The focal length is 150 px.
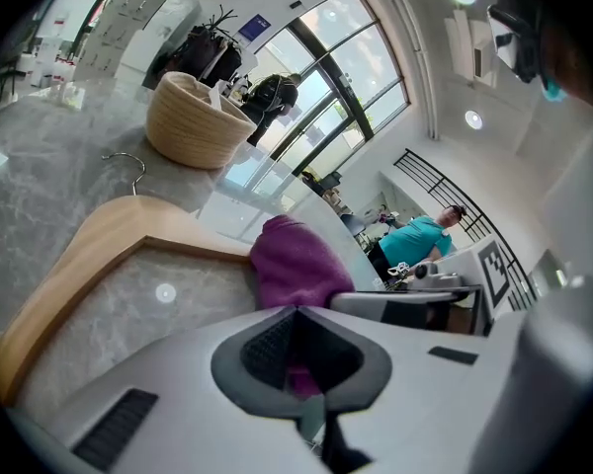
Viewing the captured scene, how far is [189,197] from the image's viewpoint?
14.5cm

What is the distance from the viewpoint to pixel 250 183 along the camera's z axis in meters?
0.29

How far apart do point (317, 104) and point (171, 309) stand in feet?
12.86

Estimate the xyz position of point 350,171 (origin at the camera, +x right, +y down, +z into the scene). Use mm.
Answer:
(1546, -1874, 3935)

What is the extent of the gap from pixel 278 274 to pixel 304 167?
4.01 metres

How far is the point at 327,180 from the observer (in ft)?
11.21

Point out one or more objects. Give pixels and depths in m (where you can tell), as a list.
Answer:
- wooden hanger (87,261)
- purple scrap (296,268): 0.135 m
- woven basket (194,123): 0.124 m
- marble table (46,168)

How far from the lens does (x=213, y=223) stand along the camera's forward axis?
15.3 centimetres

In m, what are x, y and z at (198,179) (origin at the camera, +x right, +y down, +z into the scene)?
(-0.134, -0.079, 0.174)

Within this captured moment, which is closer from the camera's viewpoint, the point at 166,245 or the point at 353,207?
the point at 166,245

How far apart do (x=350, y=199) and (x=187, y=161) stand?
5.18m

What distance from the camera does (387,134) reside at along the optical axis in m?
3.35

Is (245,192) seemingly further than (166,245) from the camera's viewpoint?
Yes

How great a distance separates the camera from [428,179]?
11.386 feet

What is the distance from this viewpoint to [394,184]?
407.8cm

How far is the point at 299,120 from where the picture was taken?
109.84 inches

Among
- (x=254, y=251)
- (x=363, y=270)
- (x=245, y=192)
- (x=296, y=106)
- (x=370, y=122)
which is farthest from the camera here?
(x=370, y=122)

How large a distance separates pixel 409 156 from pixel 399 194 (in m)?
1.35
